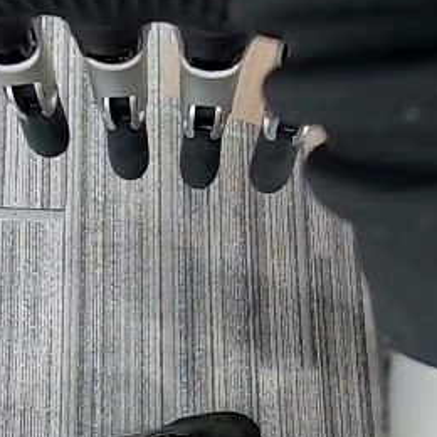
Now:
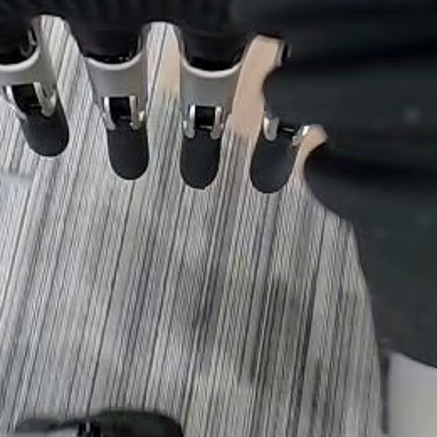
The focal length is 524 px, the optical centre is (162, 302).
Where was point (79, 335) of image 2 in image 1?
[139, 351]
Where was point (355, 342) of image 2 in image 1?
hidden
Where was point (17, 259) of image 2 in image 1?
[67, 291]
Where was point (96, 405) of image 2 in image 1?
[169, 416]
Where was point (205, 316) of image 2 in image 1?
[256, 310]
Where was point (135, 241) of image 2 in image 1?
[172, 250]
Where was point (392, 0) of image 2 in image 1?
on the gripper
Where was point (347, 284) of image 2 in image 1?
hidden
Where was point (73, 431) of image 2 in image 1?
out of view
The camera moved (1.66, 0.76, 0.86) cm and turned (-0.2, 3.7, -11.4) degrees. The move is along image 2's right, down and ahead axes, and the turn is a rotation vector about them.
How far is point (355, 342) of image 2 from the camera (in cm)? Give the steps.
Same point in image 1: hidden, so can't triangulate
Estimated depth ≈ 59.6 cm
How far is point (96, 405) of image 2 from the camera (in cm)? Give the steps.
Same point in image 1: (169, 416)
Lens distortion: small
Without the rotation = (169, 416) rotated by (0.2, -3.7, 11.4) degrees = (113, 410)
Shift in x = 113 - 96 = 17 px
Pixels from centre = 113 - 162 = -49 px
Depth = (focal length · move right - pixels from centre · move ahead) / shift = (524 · 1.66 - (-49) · 0.86) / 17 = (869.84 - (-42.14)) / 17 = 911.98 / 17 = 53.6 cm
